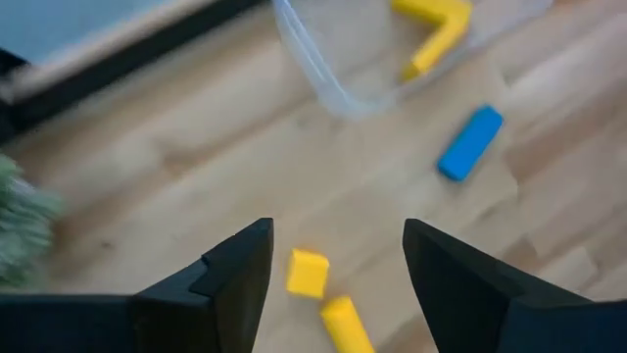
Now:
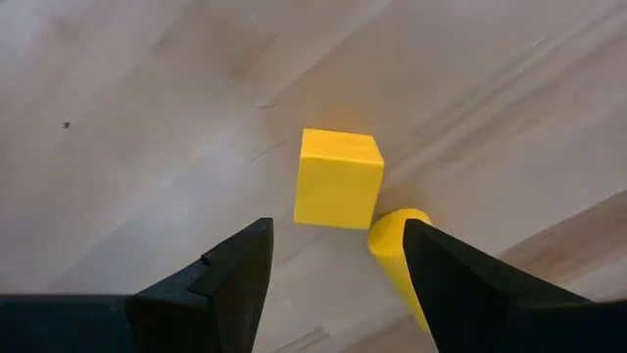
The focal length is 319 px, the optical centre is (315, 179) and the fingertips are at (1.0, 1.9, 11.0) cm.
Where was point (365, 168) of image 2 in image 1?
[320, 266]
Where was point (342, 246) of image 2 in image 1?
[303, 311]
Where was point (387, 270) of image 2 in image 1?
[329, 328]
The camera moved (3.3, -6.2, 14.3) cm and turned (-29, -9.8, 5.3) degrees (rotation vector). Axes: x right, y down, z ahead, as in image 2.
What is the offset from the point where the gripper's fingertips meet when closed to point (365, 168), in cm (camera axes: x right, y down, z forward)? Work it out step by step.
Same point in image 1: (320, 266)
Lens distortion: small
With the camera's turn undone = (320, 266) rotated by (29, 9.8, -5.3) degrees = (377, 97)
Parallax in y = 97 - 168 = -71 px
Pixels from centre = 97 - 179 = -82 px
Depth = (focal length * move down - pixels from centre * move ahead) / parallax = (319 * (-6.2) - (-82) * 14.3) / (-71) = (-1977.8 - (-1172.6)) / (-71) = -805.2 / (-71) = 11.3 cm
Right of the camera = (x - centre x) * depth / focal length = (365 - 315) * 11.3 / 319 = 1.8 cm
Down from the camera = (y - centre y) * depth / focal length = (168 - 179) * 11.3 / 319 = -0.4 cm
Offset = (right, down, depth) - fingertips = (1.8, -0.4, 11.3) - (1.0, 1.9, 11.0) = (0.8, -2.3, 0.3) cm
Between the fingers? no
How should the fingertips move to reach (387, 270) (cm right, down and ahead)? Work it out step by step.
Same point in image 1: (329, 328)
Lens distortion: small
With the camera's turn undone = (329, 328) rotated by (29, 9.8, -5.3) degrees = (387, 154)
Parallax in y = 154 - 270 = -116 px
Pixels from centre = 154 - 179 = -25 px
Depth = (focal length * move down - pixels from centre * move ahead) / parallax = (319 * (-6.2) - (-25) * 14.3) / (-116) = (-1977.8 - (-357.5)) / (-116) = -1620.3 / (-116) = 14.0 cm
Right of the camera = (x - centre x) * depth / focal length = (387 - 315) * 14.0 / 319 = 3.2 cm
Down from the camera = (y - centre y) * depth / focal length = (270 - 179) * 14.0 / 319 = 4.0 cm
Offset = (right, down, depth) - fingertips = (3.2, 4.0, 14.0) - (1.0, 1.9, 11.0) = (2.2, 2.1, 3.0) cm
Between the fingers? no
